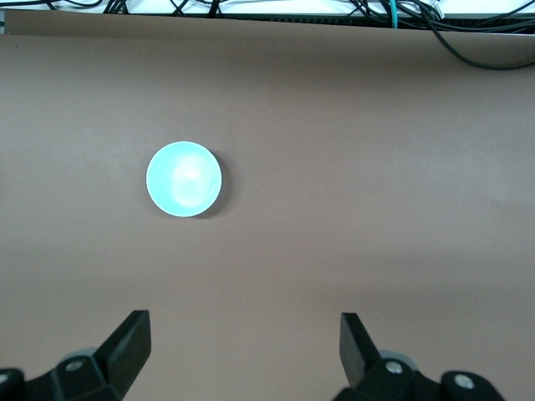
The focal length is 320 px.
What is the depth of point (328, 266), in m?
0.56
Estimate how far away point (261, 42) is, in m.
0.55
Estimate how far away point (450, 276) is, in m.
0.56
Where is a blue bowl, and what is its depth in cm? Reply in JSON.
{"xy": [184, 179], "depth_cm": 55.2}
